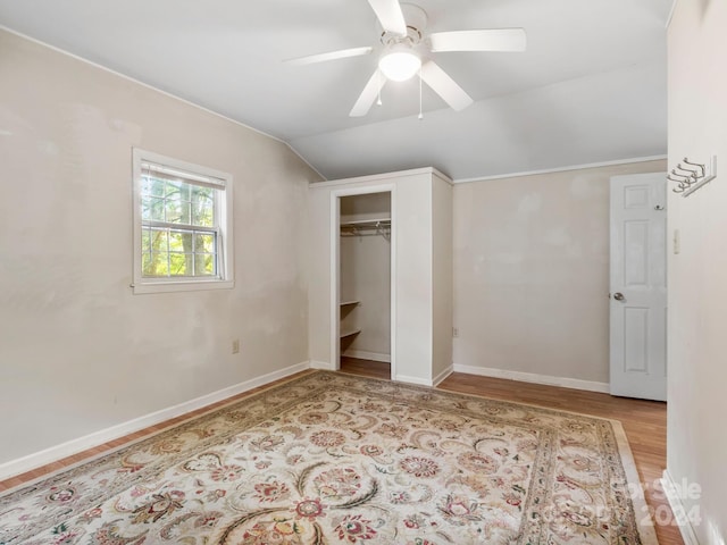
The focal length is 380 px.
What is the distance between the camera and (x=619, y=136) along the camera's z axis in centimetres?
333

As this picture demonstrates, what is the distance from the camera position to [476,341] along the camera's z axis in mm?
4301

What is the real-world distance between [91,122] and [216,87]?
2.91 feet

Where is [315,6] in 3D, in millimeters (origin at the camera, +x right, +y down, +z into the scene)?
(-256, -1414, 2023)

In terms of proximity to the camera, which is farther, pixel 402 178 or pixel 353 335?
pixel 353 335

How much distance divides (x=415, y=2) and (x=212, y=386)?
325 centimetres

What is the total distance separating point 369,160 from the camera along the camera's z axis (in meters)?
4.25

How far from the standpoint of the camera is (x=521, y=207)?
4.04m

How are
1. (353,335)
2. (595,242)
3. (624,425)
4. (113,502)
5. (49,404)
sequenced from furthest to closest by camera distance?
1. (353,335)
2. (595,242)
3. (624,425)
4. (49,404)
5. (113,502)

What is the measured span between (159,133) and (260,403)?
2.36 metres

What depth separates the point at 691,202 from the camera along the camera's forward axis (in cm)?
171

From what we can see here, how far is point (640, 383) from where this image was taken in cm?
345

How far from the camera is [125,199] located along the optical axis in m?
2.77

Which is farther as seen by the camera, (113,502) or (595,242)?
(595,242)

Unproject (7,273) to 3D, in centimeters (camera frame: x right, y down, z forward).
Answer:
(-206, 0, 221)

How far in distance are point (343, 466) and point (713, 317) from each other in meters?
1.95

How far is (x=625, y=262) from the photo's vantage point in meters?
3.51

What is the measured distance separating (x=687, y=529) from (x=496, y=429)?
1.22 m

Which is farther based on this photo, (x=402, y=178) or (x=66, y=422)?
(x=402, y=178)

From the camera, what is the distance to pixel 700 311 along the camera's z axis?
1570 mm

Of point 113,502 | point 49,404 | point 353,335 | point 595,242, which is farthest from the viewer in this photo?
point 353,335

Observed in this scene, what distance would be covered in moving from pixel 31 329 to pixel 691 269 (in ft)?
11.6

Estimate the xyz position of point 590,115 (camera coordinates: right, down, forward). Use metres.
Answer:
(1.87, -1.30, 3.15)
